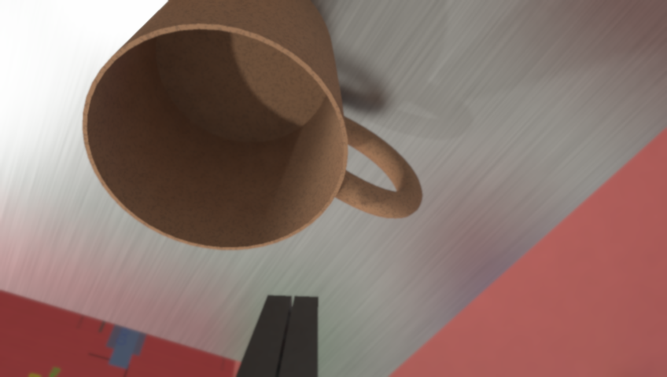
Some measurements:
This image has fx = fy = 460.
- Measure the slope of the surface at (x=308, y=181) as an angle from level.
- approx. 90 degrees
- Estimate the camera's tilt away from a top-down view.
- approx. 35 degrees
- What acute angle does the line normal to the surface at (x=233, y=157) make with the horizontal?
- approx. 1 degree
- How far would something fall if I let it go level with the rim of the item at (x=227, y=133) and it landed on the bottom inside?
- approx. 6.9 cm
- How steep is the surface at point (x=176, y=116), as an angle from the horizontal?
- approx. 89 degrees
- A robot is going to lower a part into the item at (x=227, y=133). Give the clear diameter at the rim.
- approx. 7.1 cm
